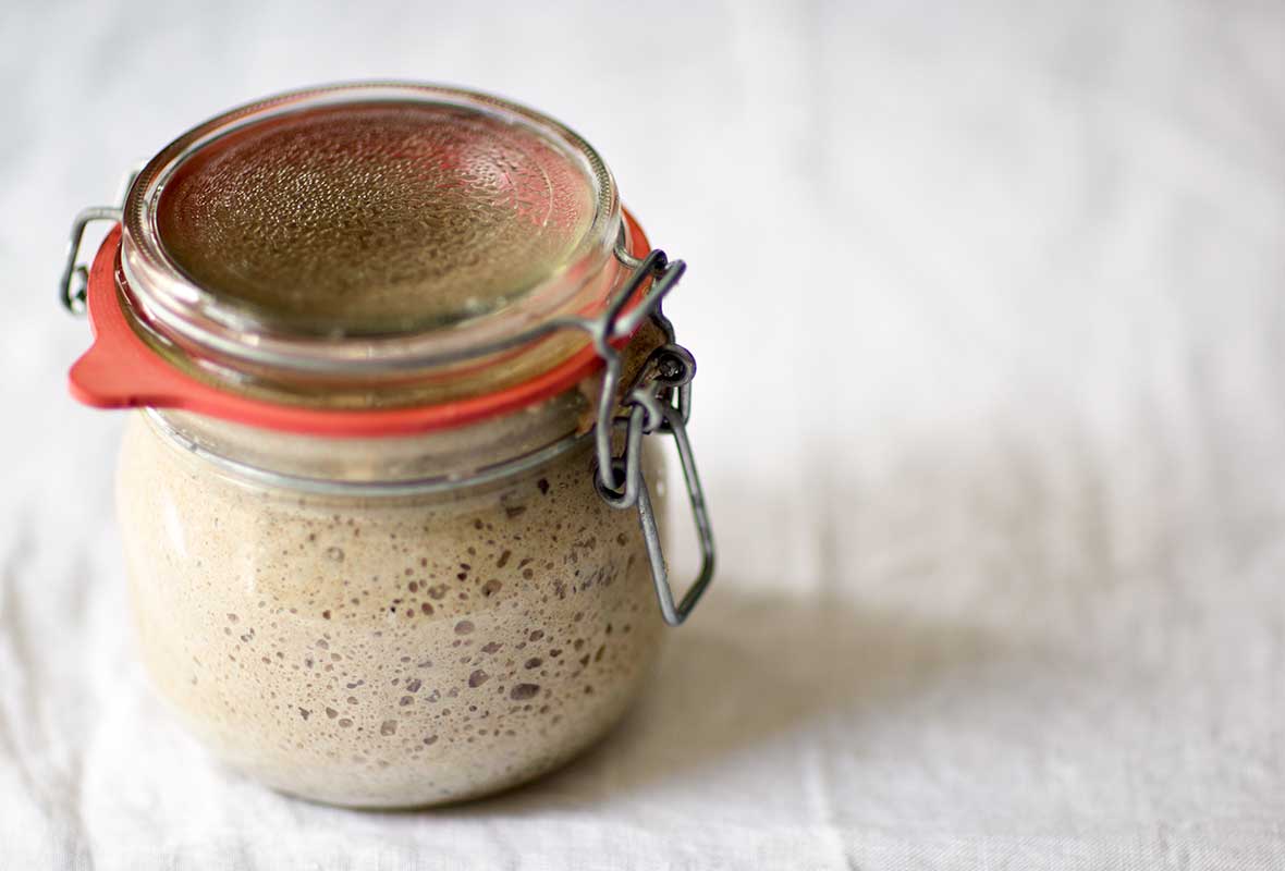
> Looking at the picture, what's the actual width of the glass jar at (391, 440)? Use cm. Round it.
11 cm.
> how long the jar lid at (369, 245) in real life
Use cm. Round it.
10 cm.
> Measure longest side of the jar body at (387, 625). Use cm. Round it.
10 cm.
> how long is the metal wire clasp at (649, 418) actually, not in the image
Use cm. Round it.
7 cm.
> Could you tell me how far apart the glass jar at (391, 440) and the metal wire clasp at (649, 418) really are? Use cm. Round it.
5 cm.
